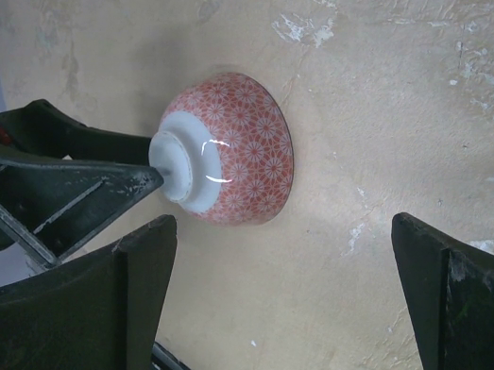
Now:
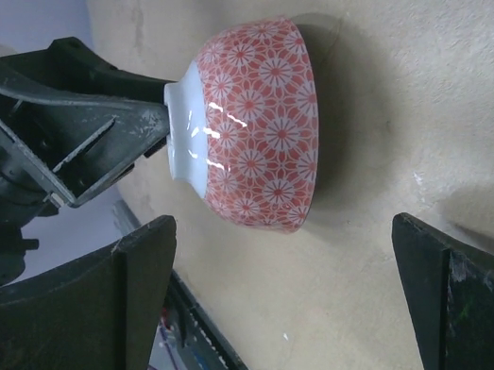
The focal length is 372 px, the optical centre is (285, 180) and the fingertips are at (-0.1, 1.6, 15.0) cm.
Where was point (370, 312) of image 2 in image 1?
[331, 301]
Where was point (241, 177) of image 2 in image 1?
[247, 197]
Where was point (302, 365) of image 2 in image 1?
[272, 365]
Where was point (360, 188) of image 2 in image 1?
[316, 203]
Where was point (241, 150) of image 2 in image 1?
[249, 181]
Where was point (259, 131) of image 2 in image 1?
[261, 168]
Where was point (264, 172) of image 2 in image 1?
[261, 192]
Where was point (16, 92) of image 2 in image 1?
[2, 157]
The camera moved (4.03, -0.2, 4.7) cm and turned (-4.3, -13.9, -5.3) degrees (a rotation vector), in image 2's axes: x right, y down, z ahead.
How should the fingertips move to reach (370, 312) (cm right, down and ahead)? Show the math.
Match in image 1: (331, 301)
Lens distortion: small
Corrected for the turn = (331, 301) rotated by (4.3, 13.9, 5.3) degrees = (414, 285)
Shift in x = 414 − 370 = 44 px
Pixels from centre = 414 − 285 = 129 px
Depth = (focal length × move right − pixels from centre × move ahead) / shift = (372 × 4.03 − 129 × 4.7) / 44 = (1499.16 − 606.3) / 44 = 892.86 / 44 = 20.3 cm
Right of the camera = (x − centre x) × depth / focal length = (370 − 285) × 20.3 / 372 = 4.6 cm
Down from the camera = (y − centre y) × depth / focal length = (312 − 180) × 20.3 / 372 = 7.2 cm
From the fingertips = (right, down, depth) − fingertips = (4.6, 7.2, 20.3) − (-0.1, 1.6, 15.0) = (4.7, 5.6, 5.3) cm
Between the fingers? no
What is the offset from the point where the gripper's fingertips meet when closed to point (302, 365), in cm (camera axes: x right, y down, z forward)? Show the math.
Match in image 1: (272, 365)
Lens distortion: small
Corrected for the turn = (272, 365) rotated by (4.3, 13.9, 5.3) degrees = (346, 336)
Shift in x = 346 − 302 = 44 px
Pixels from centre = 346 − 285 = 61 px
Depth = (focal length × move right − pixels from centre × move ahead) / shift = (372 × 4.03 − 61 × 4.7) / 44 = (1499.16 − 286.7) / 44 = 1212.46 / 44 = 27.6 cm
Right of the camera = (x − centre x) × depth / focal length = (302 − 285) × 27.6 / 372 = 1.3 cm
Down from the camera = (y − centre y) × depth / focal length = (365 − 180) × 27.6 / 372 = 13.7 cm
From the fingertips = (right, down, depth) − fingertips = (1.3, 13.7, 27.6) − (-0.1, 1.6, 15.0) = (1.4, 12.1, 12.6) cm
Between the fingers? no
